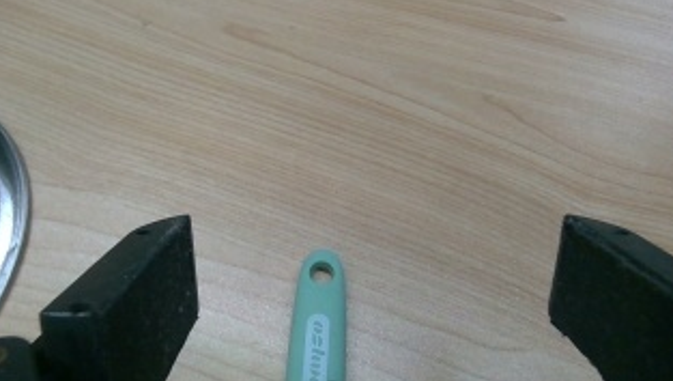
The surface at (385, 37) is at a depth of 0.209m.
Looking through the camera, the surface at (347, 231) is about 0.165m away.
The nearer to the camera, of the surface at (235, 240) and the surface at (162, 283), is the surface at (162, 283).
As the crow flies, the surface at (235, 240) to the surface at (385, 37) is 0.112m.
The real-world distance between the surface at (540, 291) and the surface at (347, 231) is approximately 0.069m.
